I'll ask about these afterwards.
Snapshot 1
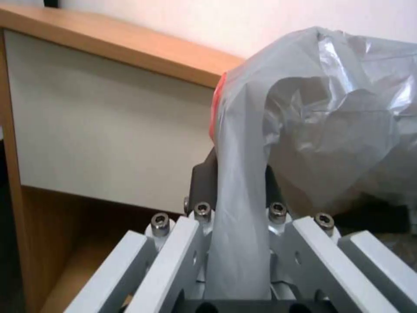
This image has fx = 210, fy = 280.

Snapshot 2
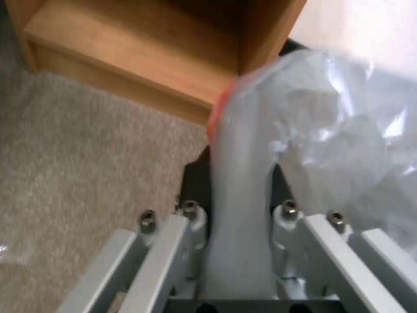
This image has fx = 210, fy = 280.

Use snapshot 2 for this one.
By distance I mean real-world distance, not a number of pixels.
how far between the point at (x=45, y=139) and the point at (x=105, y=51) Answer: The Euclidean distance from the point at (x=45, y=139) to the point at (x=105, y=51) measures 14.5 cm.
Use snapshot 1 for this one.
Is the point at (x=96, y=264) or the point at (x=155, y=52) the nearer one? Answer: Of the point at (x=96, y=264) and the point at (x=155, y=52), the lower depth value goes to the point at (x=155, y=52).
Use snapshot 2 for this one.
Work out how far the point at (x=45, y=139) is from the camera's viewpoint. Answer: The point at (x=45, y=139) is at a depth of 34.3 cm.
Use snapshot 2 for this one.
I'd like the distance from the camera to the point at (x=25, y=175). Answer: The point at (x=25, y=175) has a depth from the camera of 31.6 cm.
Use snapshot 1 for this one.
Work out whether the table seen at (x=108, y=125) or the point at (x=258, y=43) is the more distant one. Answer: Of the pair the table seen at (x=108, y=125) and the point at (x=258, y=43), the one farther out is the point at (x=258, y=43).
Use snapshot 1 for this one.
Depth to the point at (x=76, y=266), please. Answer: From where the picture was taken, the point at (x=76, y=266) is about 44.8 cm away.
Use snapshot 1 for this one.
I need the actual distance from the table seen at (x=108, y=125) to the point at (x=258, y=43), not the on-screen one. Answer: Between the table seen at (x=108, y=125) and the point at (x=258, y=43), the distance is 43.3 cm.
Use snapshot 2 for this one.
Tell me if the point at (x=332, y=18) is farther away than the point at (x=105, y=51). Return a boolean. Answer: true
